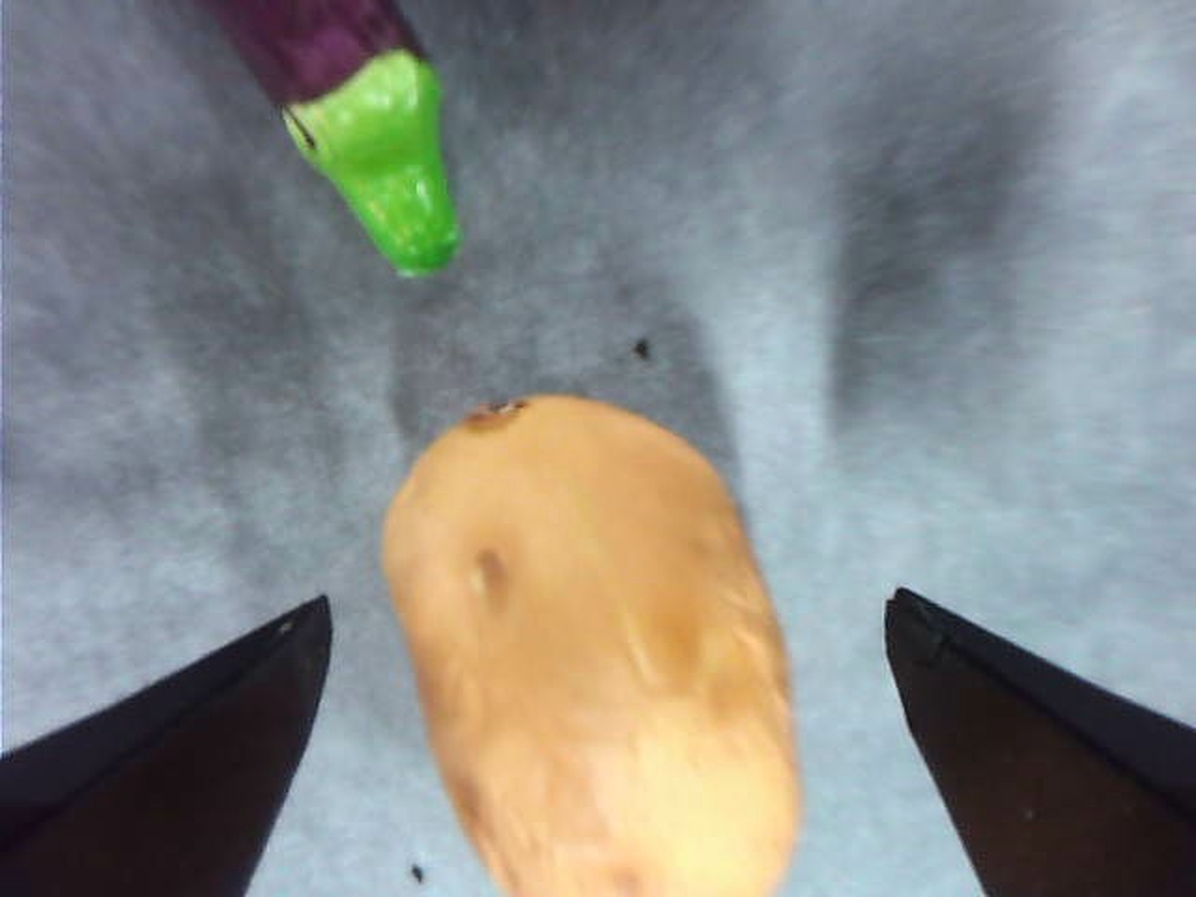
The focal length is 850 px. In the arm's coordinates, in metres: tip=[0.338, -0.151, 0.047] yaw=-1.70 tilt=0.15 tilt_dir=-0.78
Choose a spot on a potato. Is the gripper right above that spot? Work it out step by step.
Potato: at (583, 606)
Going straight down, the gripper lands at: (611, 621)
Error right in the picture: about -0.004 m
Error up in the picture: about 0.011 m
Picture right, in the arm's axes = (cos(yaw), sin(yaw)) = (cos(-1.70), sin(-1.70)) = (-0.129, -0.992)
Picture up, in the arm's axes = (-sin(yaw), cos(yaw)) = (0.992, -0.129)
Move = error right * picture right + error up * picture up = -0.004 * (-0.129, -0.992) + 0.011 * (0.992, -0.129) = (0.011, 0.003) m
Target = tip + move = (0.338, -0.151) + (0.011, 0.003) = (0.349, -0.148) m
Distance to move = sqrt(0.011^2 + 0.003^2) = 0.011 m
Lined up (within 0.02 m)? 0.011 < 0.02, so yes
